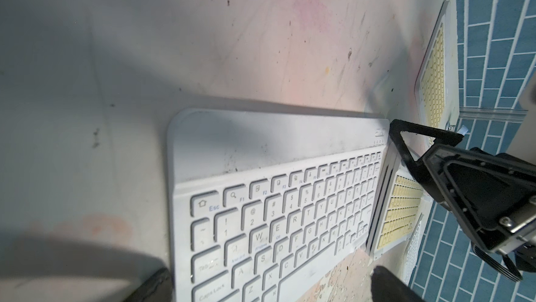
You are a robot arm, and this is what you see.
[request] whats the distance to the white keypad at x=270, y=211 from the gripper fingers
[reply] roughly 40 millimetres
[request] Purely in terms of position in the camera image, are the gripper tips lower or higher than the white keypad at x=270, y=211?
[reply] lower
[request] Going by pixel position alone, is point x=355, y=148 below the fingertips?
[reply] no
